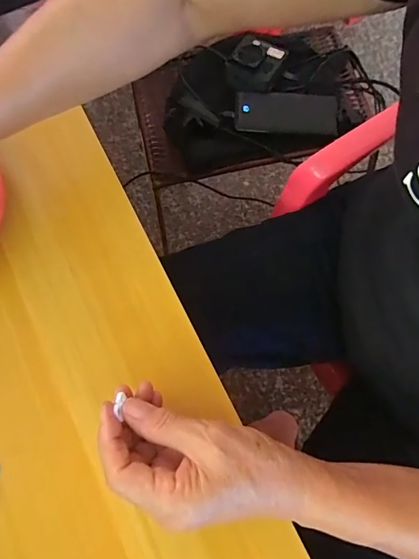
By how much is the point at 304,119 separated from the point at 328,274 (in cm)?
29.5

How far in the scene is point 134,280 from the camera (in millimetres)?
375

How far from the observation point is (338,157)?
1.495ft

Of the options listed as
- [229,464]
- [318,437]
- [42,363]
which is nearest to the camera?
[229,464]

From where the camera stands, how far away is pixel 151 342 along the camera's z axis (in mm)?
363

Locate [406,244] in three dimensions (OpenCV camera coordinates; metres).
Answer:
(0.154, -0.028, 0.331)

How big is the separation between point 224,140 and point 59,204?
31.5 centimetres

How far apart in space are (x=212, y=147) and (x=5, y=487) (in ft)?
1.586

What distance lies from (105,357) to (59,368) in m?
0.038

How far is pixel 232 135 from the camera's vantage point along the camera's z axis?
617mm

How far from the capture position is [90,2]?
0.912ft

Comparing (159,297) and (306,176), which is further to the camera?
(306,176)

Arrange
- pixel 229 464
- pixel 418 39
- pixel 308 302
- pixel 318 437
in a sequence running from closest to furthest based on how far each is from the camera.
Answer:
pixel 418 39
pixel 229 464
pixel 308 302
pixel 318 437

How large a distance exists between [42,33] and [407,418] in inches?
18.34

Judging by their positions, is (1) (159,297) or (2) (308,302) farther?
(2) (308,302)

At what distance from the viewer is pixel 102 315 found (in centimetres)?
36.4

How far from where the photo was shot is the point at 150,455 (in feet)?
0.979

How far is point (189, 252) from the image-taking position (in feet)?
1.551

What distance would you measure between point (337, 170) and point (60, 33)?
0.304m

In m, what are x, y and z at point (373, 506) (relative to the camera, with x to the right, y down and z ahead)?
(0.103, 0.141, 0.275)

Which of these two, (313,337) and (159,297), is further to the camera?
(313,337)

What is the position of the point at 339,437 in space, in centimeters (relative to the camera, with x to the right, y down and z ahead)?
(15.1, 18.2, 50.8)

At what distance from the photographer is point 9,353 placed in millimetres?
349
